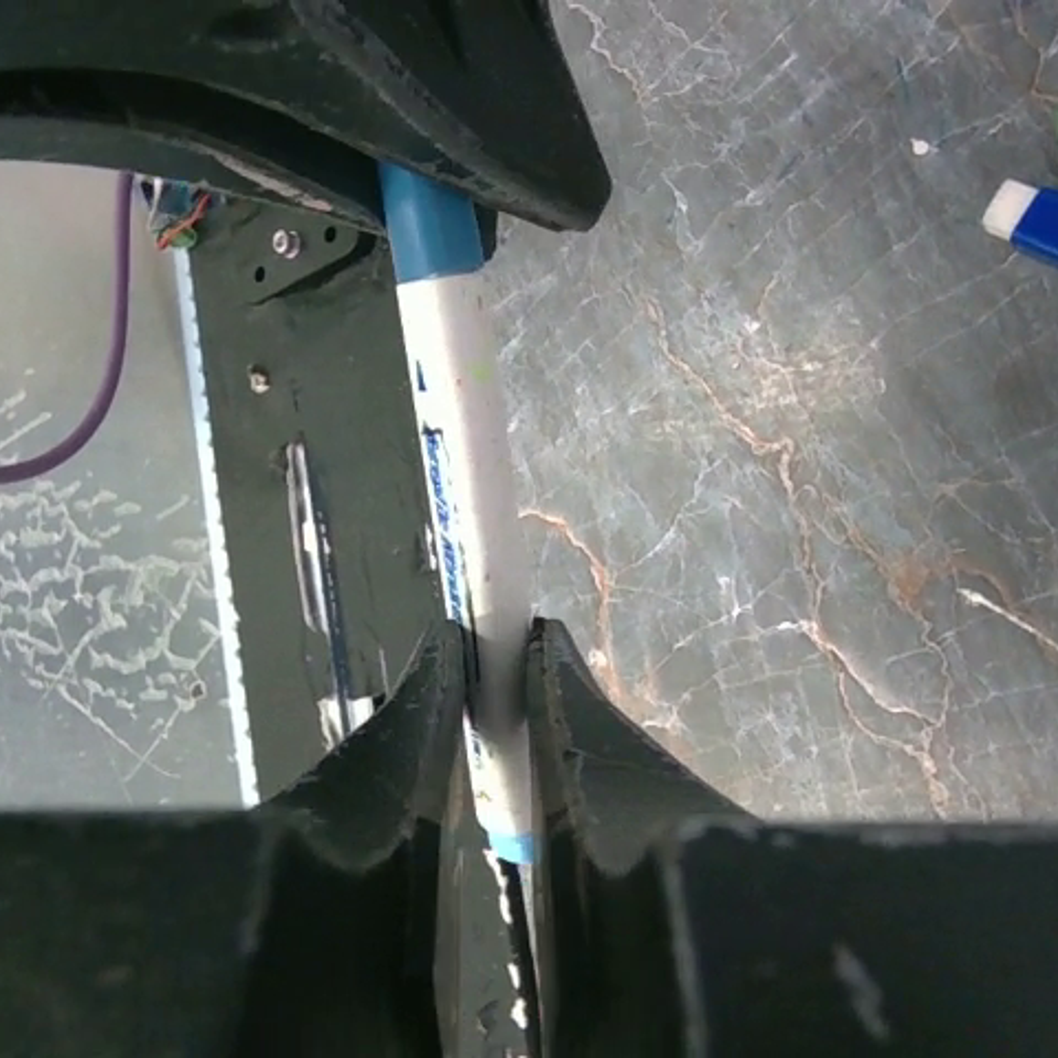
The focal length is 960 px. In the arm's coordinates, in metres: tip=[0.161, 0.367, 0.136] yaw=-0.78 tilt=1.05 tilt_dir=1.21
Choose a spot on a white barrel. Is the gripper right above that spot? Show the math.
White barrel: pixel (455, 508)
Spot straight below the gripper: (782, 607)
Error right in the image ≈ 0.001 m
Error up in the image ≈ 0.021 m
Image right, in the arm's axes = (cos(yaw), sin(yaw)) = (cos(-0.78), sin(-0.78)) = (0.711, -0.703)
Image up, in the arm's axes = (-sin(yaw), cos(yaw)) = (0.703, 0.711)
Move = error right · image right + error up · image up = 0.001 · (0.711, -0.703) + 0.021 · (0.703, 0.711) = (0.015, 0.014) m
New position = tip + move = (0.161, 0.367) + (0.015, 0.014) = (0.176, 0.381) m
Length of the move = √(0.015² + 0.014²) = 0.021 m
Lined up (within 0.02 m)? 0.021 ≥ 0.02, so no
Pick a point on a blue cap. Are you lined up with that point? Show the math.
Blue cap: pixel (422, 223)
Spot straight below the gripper: (782, 607)
Error right in the image ≈ 0.004 m
Error up in the image ≈ 0.059 m
Image right, in the arm's axes = (cos(yaw), sin(yaw)) = (cos(-0.78), sin(-0.78)) = (0.711, -0.703)
Image up, in the arm's axes = (-sin(yaw), cos(yaw)) = (0.703, 0.711)
Move = error right · image right + error up · image up = 0.004 · (0.711, -0.703) + 0.059 · (0.703, 0.711) = (0.044, 0.039) m
New position = tip + move = (0.161, 0.367) + (0.044, 0.039) = (0.205, 0.406) m
Length of the move = √(0.044² + 0.039²) = 0.059 m
Lined up (within 0.02 m)? 0.059 ≥ 0.02, so no
